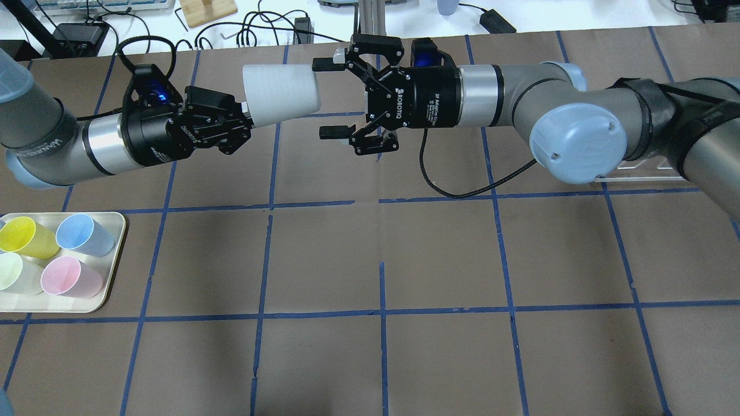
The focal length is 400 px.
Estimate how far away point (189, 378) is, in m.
0.75
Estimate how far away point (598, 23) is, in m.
1.16
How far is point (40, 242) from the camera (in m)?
0.83
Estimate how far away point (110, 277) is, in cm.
84.0
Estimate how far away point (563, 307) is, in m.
0.77
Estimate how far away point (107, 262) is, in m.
0.86
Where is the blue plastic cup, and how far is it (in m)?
(79, 231), 0.849 m
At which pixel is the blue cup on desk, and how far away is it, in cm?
(446, 7), 118.7 cm
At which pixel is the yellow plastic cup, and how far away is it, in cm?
(21, 234), 84.1 cm
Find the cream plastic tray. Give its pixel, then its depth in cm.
(115, 222), 89.6 cm
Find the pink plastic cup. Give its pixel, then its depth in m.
(63, 275), 0.813 m
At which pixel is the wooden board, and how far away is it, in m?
(196, 13), 1.262 m
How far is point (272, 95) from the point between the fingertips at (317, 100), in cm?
5.6
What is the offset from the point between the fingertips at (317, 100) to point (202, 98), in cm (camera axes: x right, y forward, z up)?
-13.9, -0.9, 0.0
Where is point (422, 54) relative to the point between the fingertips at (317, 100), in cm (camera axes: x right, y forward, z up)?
13.4, 3.3, 7.0
